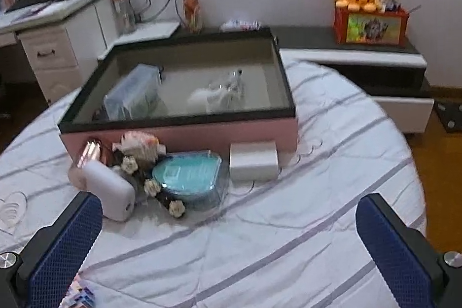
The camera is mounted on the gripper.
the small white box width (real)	4.9 cm.
